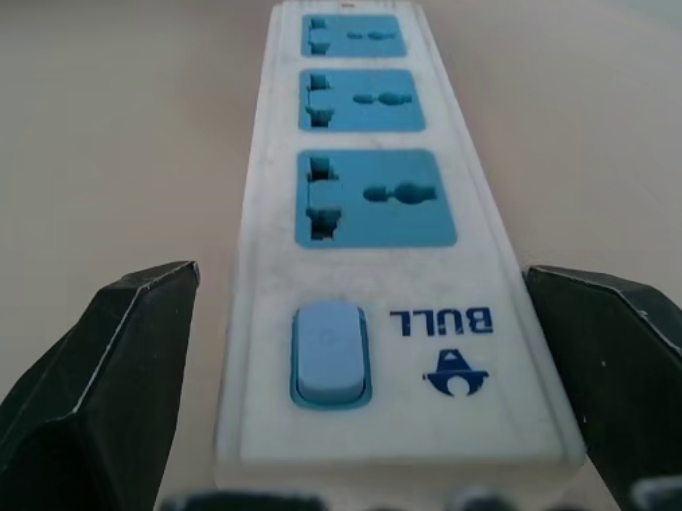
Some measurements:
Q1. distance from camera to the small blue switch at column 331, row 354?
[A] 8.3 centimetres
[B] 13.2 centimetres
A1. A

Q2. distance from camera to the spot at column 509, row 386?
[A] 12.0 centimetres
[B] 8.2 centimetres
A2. B

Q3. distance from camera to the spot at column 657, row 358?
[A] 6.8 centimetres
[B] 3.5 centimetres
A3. A

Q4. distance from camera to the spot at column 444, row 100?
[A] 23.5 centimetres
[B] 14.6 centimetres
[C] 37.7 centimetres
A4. B

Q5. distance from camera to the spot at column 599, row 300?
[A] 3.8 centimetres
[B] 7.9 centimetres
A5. B

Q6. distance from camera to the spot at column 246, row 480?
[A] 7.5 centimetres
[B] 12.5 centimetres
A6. A

